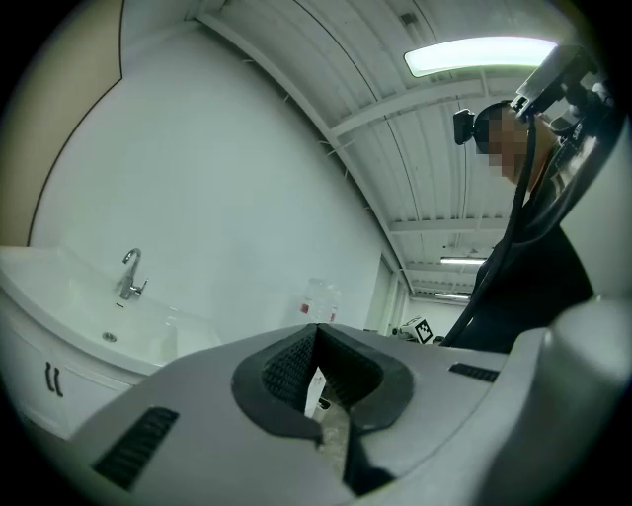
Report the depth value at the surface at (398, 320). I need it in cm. 468.5 cm
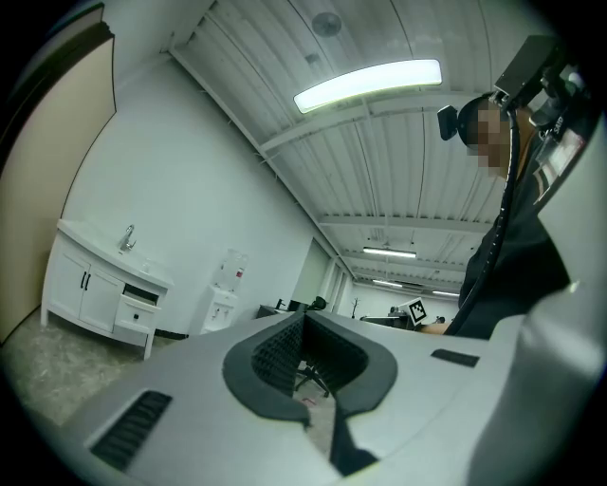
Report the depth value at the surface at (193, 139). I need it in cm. 125.1 cm
